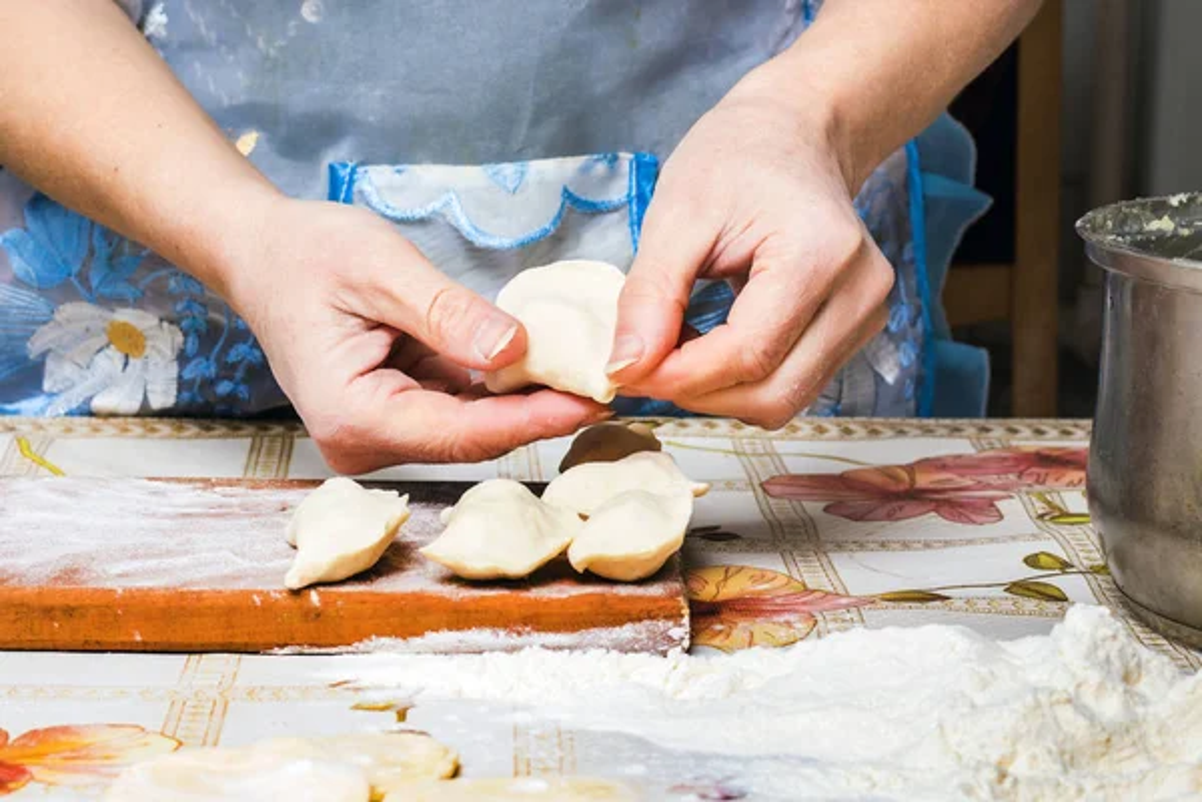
(1) What's the distance from my viewpoint to the dough dumpling on board at (618, 482) in cm? Leave out the unit.
Solution: 75.7
